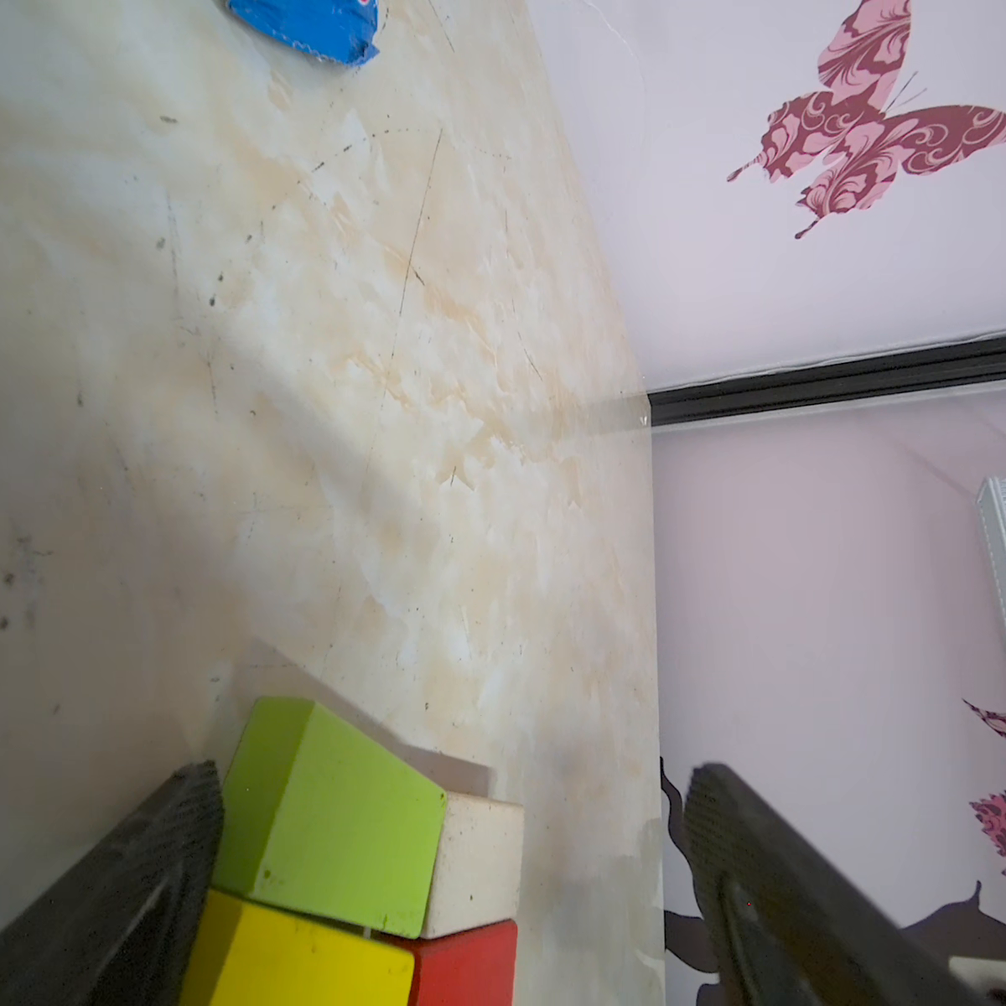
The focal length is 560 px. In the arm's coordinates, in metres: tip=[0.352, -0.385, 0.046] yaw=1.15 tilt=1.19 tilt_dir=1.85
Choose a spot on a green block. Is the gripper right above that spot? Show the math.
Green block: at (330, 811)
Spot straight below the gripper: (345, 781)
Offset right in the image ≈ -0.004 m
Offset up in the image ≈ -0.003 m
Image right, in the arm's axes = (cos(yaw), sin(yaw)) = (cos(1.15), sin(1.15)) = (0.408, 0.913)
Image up, in the arm's axes = (-sin(yaw), cos(yaw)) = (-0.913, 0.408)
Move = offset right × image right + offset up × image up = -0.004 × (0.408, 0.913) + (-0.003) × (-0.913, 0.408) = (0.001, -0.005) m
Goal = tip + move = (0.352, -0.385) + (0.001, -0.005) = (0.353, -0.390) m
Distance to move = √(0.001² + (-0.005)²) = 0.005 m
Lined up (within 0.02 m)? 0.005 < 0.02, so yes
